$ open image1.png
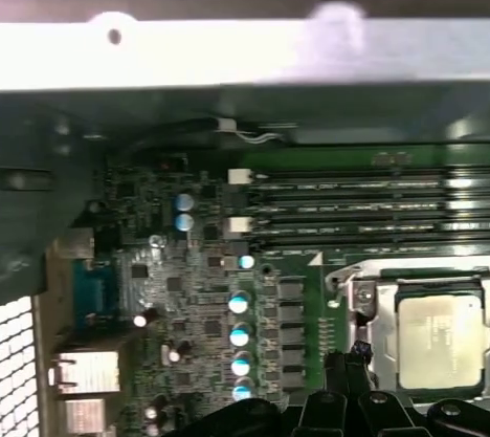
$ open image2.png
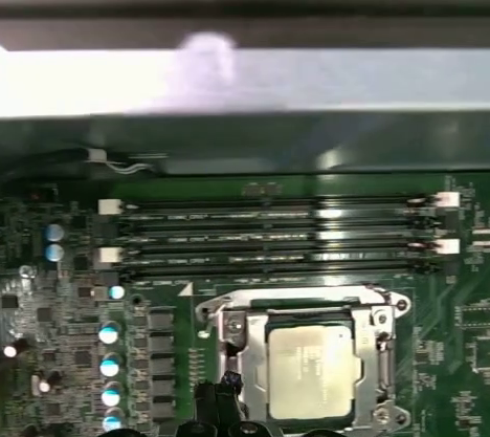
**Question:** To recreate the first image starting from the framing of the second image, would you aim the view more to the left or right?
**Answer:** Left

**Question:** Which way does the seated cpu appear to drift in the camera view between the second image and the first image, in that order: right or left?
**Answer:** Right

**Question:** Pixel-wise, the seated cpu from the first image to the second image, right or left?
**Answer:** Left

